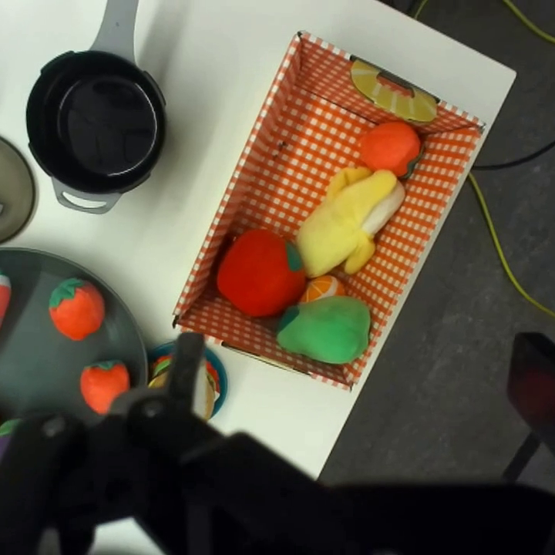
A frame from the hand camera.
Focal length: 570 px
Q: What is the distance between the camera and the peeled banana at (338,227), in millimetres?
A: 522mm.
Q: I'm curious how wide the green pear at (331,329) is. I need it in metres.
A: Around 0.058m across.
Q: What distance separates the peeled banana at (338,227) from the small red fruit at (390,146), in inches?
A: That's roughly 3.4in.
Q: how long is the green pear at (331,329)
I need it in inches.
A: 3.2in or so.
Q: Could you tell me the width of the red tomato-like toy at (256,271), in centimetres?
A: Roughly 7.8cm.
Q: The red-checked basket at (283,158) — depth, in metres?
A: Around 0.557m.
